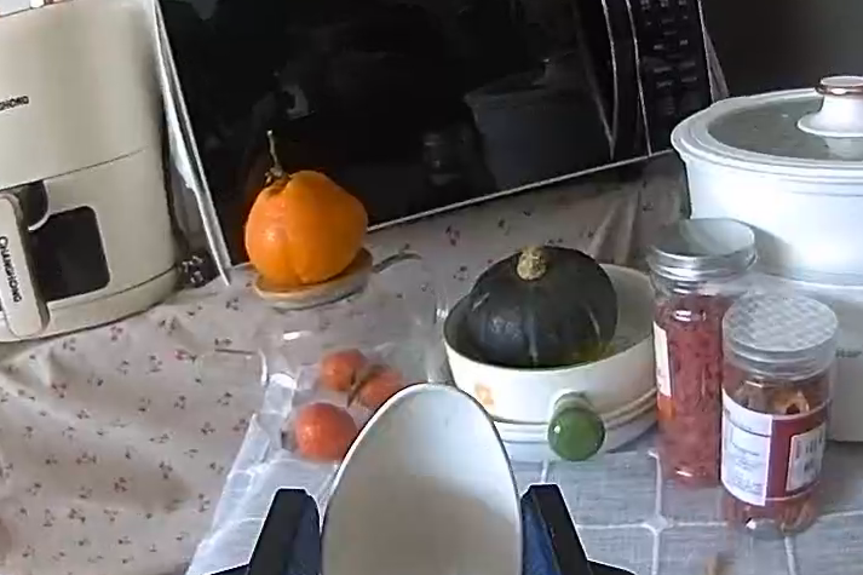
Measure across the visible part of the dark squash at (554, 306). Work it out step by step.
Actual size ≈ 9.8 cm
Endpoints: (462, 306), (617, 306)
Size in pixels = 617 − 462 = 155 px
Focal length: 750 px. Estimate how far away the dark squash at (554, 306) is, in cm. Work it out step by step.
Depth = focal length × actual size / size in pixels = 750 × 9.8 / 155 = 47.4 cm
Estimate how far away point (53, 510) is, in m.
0.615
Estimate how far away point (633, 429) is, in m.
0.434
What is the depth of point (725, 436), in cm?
34.9
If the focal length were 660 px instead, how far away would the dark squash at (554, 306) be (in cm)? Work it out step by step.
Depth = focal length × actual size / size in pixels = 660 × 9.8 / 155 = 41.7 cm
